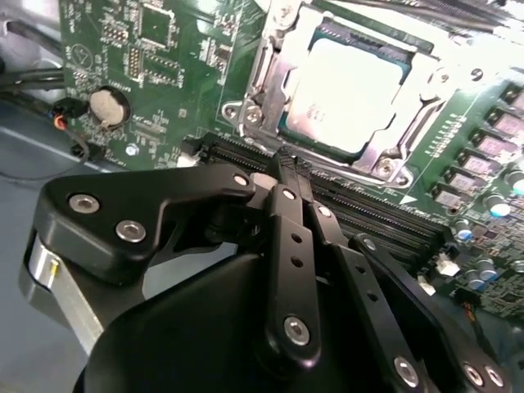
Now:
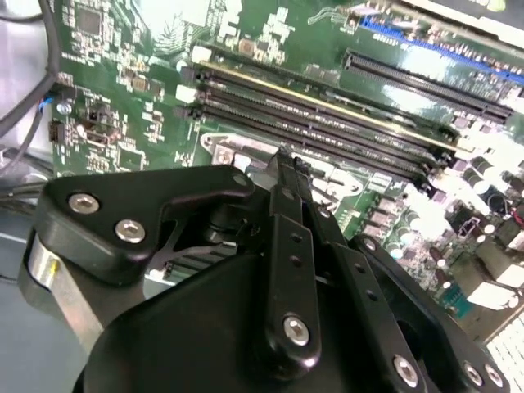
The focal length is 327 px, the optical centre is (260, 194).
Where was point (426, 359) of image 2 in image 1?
on the gripper
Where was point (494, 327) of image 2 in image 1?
out of view
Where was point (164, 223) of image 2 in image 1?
on the gripper
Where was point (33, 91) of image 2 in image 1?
out of view
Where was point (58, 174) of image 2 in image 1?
[67, 49]
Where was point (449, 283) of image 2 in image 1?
out of view
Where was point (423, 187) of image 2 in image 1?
out of view
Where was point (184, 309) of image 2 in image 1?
on the gripper
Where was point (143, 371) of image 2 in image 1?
on the gripper
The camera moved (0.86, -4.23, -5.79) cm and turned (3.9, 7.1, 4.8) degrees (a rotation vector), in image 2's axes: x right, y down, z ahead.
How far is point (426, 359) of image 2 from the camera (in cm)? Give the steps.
Same point in image 1: it moves with the camera, so can't triangulate
Depth ≈ 8.6 cm
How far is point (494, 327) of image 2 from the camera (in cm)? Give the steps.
Same point in image 1: out of view, so can't triangulate
Depth ≈ 20.7 cm
